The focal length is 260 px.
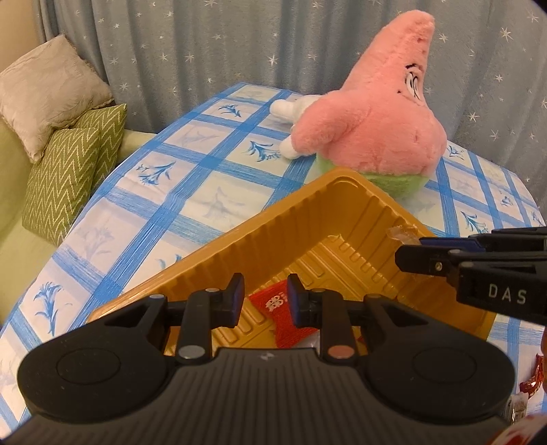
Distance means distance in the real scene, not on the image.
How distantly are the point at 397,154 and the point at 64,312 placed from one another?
38.2cm

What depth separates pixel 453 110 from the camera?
1.340ft

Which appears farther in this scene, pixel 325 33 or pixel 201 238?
pixel 325 33

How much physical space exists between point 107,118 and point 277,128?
594mm

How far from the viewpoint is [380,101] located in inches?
8.53

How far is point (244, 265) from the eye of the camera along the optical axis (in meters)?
0.20

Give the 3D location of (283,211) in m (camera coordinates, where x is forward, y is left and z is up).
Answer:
(0.208, -0.013, 0.004)

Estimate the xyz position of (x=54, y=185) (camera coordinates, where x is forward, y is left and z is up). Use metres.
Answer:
(0.551, 0.621, 0.093)

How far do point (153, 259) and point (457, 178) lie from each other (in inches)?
19.65

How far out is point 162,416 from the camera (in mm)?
36

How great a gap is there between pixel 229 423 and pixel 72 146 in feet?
2.61

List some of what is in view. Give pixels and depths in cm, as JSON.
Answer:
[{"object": "gold tray", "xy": [345, 192], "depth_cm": 24.4}, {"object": "red snack packet", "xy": [274, 302], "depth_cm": 19.5}]

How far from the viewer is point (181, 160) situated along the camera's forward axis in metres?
0.35

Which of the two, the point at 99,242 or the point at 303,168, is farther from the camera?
the point at 303,168

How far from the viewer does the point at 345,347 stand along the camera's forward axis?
0.201 feet

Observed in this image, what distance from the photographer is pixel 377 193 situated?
0.23 m

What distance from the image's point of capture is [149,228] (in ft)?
0.90

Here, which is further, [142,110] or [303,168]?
[142,110]
